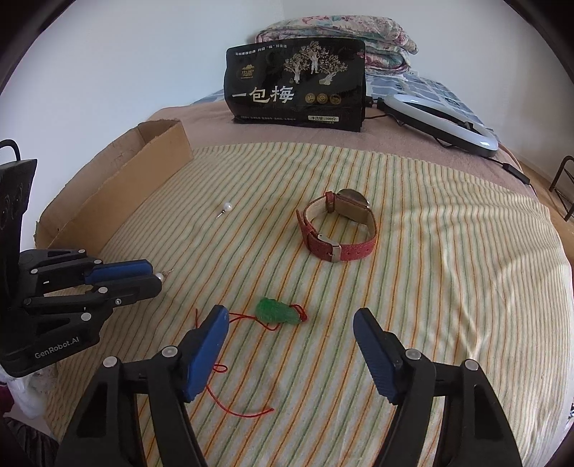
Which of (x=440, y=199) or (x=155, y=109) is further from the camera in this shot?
(x=155, y=109)

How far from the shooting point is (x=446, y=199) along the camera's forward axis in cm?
18.1

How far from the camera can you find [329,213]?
0.183 m

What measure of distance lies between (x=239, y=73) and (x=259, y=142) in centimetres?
15.2

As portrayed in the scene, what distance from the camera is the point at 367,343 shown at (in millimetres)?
88

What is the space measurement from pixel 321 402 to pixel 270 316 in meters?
0.063

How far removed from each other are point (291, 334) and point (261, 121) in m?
0.340

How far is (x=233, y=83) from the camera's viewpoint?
0.289 m

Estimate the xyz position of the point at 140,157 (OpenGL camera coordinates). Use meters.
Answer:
(-0.172, 0.108, -0.197)

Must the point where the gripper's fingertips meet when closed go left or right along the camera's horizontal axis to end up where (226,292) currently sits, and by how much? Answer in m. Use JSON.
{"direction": "left", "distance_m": 0.045}

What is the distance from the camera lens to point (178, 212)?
0.207 meters

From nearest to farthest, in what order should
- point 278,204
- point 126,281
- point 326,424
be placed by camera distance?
point 326,424
point 126,281
point 278,204

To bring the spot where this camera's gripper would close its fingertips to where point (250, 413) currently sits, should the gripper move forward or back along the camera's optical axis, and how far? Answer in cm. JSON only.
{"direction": "back", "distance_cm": 2.8}

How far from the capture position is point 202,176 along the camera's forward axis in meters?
0.243

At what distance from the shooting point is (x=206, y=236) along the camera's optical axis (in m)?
0.184

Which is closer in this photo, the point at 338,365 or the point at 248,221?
the point at 338,365

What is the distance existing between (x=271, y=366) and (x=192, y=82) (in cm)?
89.3

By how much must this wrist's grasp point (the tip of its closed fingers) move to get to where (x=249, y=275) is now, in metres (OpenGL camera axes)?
(-0.029, 0.018, -0.027)

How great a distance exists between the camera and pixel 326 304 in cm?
13.9

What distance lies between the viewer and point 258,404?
105 mm

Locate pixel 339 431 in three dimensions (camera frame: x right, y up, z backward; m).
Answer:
(0.028, -0.102, -0.090)

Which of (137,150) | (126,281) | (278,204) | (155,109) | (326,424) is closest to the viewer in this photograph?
(326,424)

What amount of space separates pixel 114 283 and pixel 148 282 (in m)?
0.027

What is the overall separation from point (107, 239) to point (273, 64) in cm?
34.2

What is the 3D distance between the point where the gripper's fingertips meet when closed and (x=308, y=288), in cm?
2.3

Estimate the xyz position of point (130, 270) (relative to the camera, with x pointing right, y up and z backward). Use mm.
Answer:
(-121, -16, -137)

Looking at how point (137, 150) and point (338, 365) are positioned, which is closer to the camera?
point (338, 365)
